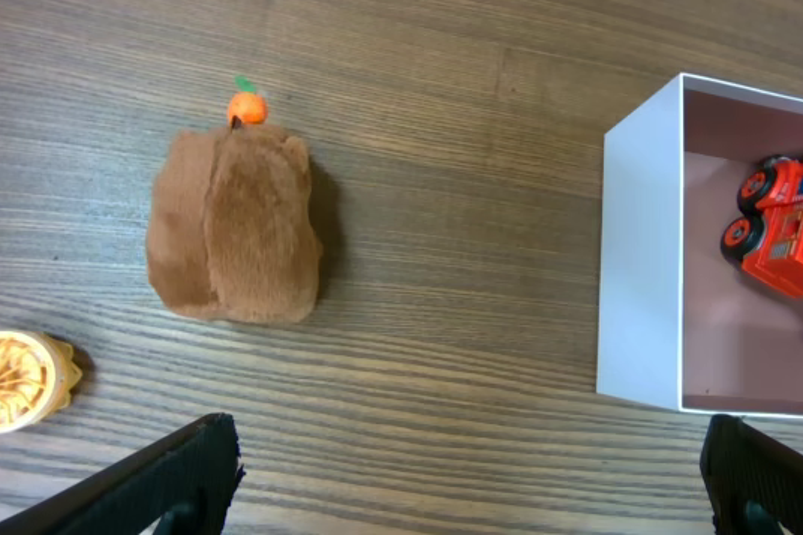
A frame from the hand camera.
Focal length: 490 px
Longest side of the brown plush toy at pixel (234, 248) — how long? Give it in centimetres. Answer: 10.4 cm.
